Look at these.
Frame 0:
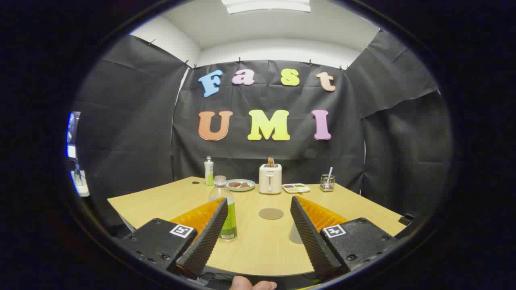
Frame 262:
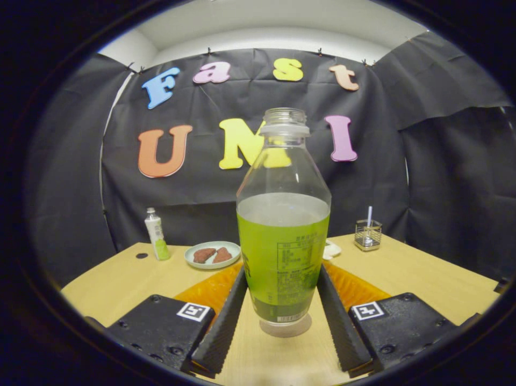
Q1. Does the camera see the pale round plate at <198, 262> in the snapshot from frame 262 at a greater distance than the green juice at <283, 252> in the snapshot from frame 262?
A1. yep

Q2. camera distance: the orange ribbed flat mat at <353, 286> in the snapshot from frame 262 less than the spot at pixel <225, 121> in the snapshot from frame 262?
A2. yep

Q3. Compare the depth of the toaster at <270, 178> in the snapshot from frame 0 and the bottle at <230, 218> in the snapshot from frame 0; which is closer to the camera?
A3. bottle

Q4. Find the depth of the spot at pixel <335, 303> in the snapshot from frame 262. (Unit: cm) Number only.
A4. 7.2

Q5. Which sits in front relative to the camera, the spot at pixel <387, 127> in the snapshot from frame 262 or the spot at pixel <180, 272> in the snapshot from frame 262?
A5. spot at pixel <180, 272> in the snapshot from frame 262

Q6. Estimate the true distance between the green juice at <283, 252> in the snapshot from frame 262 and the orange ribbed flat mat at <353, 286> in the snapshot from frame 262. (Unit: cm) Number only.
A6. 5.9

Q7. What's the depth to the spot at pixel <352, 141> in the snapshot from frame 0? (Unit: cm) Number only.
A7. 93.2

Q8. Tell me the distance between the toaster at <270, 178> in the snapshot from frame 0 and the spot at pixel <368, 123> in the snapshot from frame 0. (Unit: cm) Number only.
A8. 102.0

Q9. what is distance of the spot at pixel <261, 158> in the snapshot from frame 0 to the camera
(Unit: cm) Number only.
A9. 96.6

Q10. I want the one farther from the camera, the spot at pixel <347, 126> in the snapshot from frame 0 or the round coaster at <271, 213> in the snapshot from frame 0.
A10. spot at pixel <347, 126> in the snapshot from frame 0

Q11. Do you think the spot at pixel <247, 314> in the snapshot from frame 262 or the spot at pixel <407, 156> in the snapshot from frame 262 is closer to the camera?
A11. spot at pixel <247, 314> in the snapshot from frame 262

